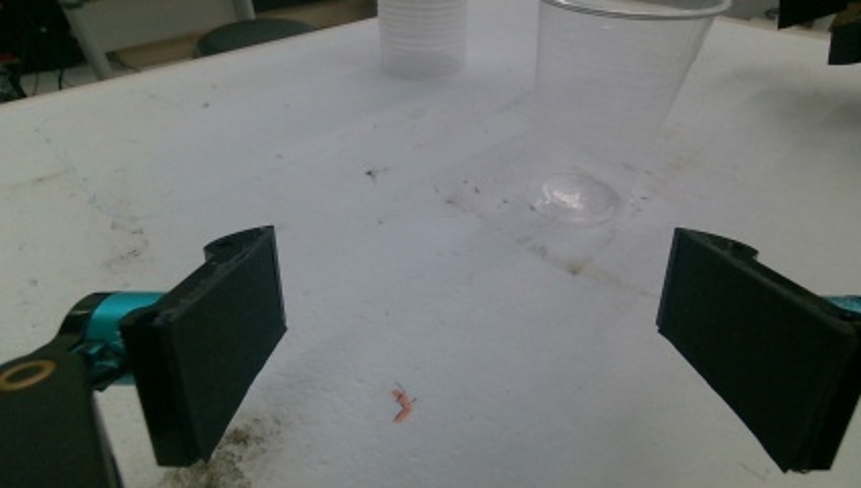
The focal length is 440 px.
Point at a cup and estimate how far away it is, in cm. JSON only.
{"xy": [423, 25], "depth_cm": 32.5}
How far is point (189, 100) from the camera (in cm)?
32.0
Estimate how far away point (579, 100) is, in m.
0.175
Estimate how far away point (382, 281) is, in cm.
18.0
